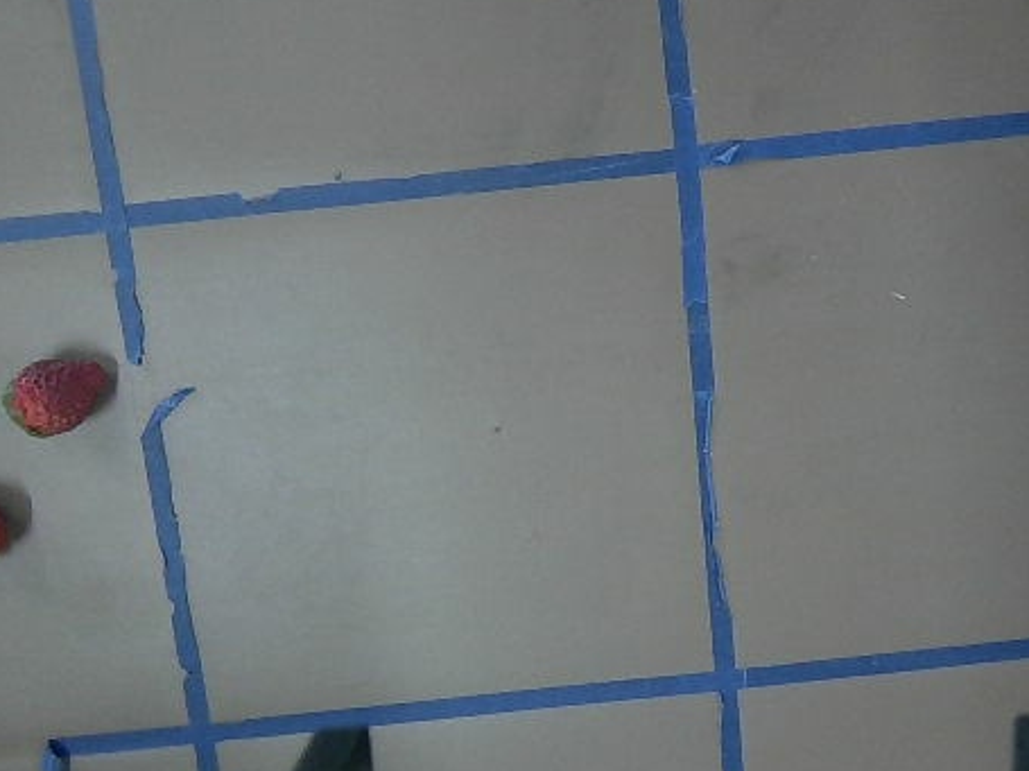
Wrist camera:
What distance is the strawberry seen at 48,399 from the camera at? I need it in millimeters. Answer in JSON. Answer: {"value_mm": 432}
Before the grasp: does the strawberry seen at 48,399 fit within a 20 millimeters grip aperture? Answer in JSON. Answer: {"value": false}
